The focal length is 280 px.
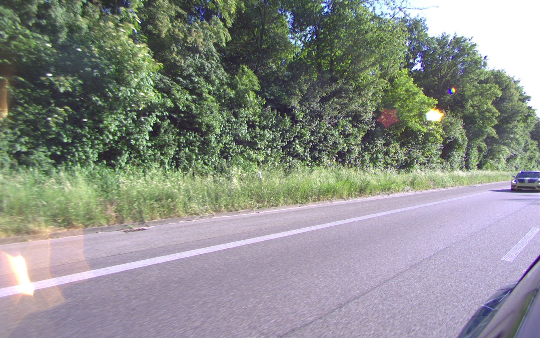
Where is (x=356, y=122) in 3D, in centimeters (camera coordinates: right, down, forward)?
(688, -316, 2131)

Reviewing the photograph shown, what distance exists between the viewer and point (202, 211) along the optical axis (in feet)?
27.6

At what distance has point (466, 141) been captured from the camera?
32134 mm

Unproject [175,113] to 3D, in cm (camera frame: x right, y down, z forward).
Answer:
(-377, -208, 1165)

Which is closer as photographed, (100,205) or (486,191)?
(100,205)

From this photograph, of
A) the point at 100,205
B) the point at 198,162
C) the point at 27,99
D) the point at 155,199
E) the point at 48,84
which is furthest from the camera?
the point at 198,162

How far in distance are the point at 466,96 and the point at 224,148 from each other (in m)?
40.1

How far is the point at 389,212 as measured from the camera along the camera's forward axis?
30.4 feet

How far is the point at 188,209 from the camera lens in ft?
26.7

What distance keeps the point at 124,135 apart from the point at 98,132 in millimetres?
1260

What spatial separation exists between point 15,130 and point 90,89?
8.16 feet

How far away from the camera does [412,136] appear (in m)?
25.1

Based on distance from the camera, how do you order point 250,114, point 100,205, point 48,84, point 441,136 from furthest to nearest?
1. point 441,136
2. point 250,114
3. point 48,84
4. point 100,205

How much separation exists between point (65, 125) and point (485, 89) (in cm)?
4343

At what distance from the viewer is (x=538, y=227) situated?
23.4 ft

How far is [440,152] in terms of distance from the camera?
99.2ft

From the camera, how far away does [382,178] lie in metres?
17.3

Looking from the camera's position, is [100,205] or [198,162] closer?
[100,205]

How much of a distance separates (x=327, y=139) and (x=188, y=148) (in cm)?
922

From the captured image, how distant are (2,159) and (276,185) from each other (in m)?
8.62

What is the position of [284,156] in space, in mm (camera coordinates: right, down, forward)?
(1030, -495, 16015)

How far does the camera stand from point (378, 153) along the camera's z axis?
72.2 feet

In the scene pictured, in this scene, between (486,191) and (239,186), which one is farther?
(486,191)
